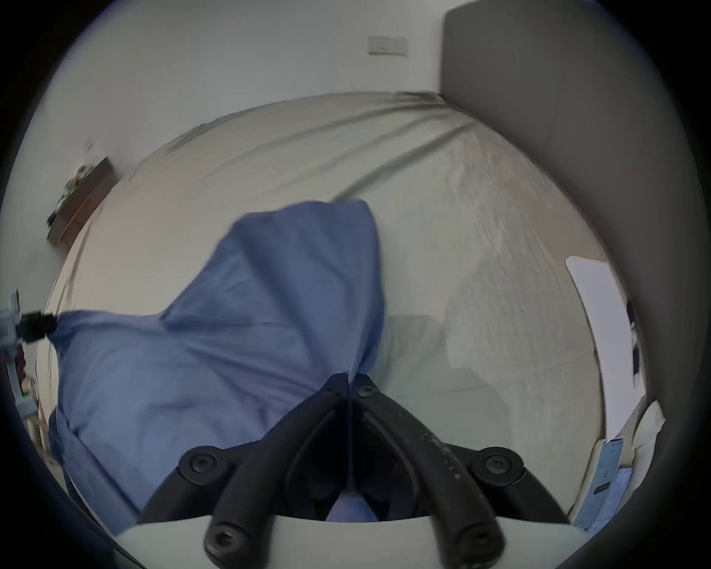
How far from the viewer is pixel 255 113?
0.520 metres

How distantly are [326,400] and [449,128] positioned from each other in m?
0.460

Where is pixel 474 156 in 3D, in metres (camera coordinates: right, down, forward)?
(0.172, -0.187, 0.235)

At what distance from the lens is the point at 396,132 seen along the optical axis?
0.905 ft

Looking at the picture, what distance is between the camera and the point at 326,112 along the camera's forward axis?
0.378 meters

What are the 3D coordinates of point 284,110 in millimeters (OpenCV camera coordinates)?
(-209, -516, 458)

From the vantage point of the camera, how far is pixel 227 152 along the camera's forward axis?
1.037 ft

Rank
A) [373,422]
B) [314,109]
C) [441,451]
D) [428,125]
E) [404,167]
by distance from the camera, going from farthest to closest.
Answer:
[314,109] → [428,125] → [404,167] → [373,422] → [441,451]

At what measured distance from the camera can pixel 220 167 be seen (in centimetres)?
29.3

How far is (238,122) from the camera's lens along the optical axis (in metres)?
0.456

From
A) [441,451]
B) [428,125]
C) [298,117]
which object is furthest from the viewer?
[298,117]

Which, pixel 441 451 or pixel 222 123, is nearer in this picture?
pixel 441 451

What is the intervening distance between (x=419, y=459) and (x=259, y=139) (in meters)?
0.477

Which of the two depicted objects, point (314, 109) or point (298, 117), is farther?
point (314, 109)

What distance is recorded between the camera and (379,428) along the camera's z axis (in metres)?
0.066

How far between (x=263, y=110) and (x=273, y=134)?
0.407 meters

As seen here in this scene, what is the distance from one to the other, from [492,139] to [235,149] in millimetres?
517

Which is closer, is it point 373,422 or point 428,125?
point 373,422

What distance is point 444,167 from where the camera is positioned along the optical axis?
0.214m

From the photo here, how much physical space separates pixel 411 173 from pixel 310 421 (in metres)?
0.247

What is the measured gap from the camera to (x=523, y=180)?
210 millimetres

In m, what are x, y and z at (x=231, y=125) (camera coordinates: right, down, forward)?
(-0.390, -0.500, 0.455)

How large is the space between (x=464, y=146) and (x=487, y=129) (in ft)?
0.775
